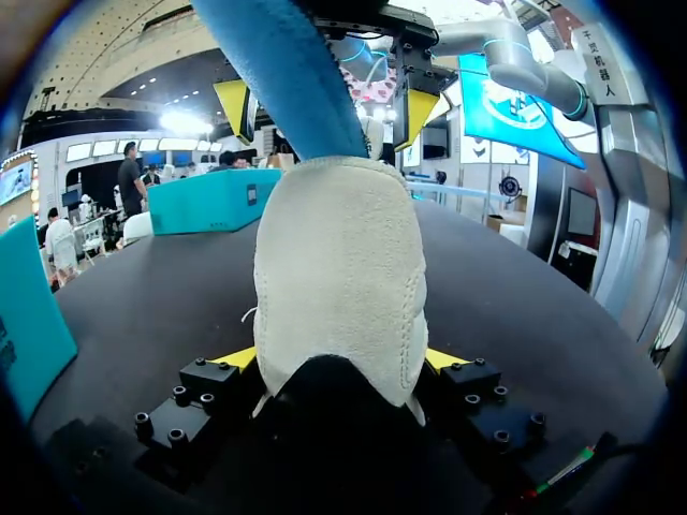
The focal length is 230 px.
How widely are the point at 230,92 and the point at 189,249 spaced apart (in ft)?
1.19

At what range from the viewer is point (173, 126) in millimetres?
4250

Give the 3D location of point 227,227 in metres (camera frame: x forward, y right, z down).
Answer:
(0.463, -0.258, -0.079)

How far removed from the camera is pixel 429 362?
0.09 m

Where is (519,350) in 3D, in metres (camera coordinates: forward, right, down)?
(0.136, 0.148, 0.073)

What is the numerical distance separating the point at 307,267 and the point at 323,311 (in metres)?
0.01

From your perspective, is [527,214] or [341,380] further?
[527,214]

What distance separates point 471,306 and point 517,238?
1.95 m

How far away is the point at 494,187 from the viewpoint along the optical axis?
3072 millimetres

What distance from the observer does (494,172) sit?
301.7 centimetres

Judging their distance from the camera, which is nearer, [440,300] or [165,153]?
[440,300]

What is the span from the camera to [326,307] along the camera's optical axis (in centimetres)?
7.0

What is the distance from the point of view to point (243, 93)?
0.09 metres

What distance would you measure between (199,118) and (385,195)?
7600 mm

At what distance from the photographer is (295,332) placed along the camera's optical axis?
2.84 inches

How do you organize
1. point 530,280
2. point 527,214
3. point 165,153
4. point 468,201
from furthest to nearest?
point 165,153 → point 468,201 → point 527,214 → point 530,280

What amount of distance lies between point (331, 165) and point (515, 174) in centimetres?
380.4

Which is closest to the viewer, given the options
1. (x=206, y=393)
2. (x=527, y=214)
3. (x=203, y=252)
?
(x=206, y=393)

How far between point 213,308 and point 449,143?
19.390ft

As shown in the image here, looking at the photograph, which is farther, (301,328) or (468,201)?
(468,201)

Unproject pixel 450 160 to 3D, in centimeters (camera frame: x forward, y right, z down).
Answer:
(455.0, 258.5, -243.7)

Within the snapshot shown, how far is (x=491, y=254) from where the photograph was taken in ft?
1.13

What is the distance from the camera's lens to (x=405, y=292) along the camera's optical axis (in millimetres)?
71
